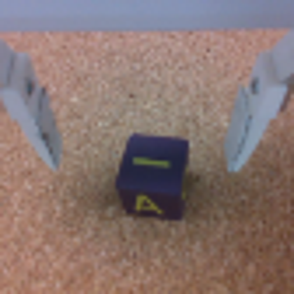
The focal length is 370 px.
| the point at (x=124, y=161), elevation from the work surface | 0.04 m |
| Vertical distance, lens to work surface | 0.20 m |
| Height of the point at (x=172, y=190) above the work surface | 0.03 m |
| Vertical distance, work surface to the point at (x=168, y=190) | 0.03 m |
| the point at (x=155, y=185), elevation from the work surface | 0.03 m |
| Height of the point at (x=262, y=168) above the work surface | 0.00 m |
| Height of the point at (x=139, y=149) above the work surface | 0.04 m |
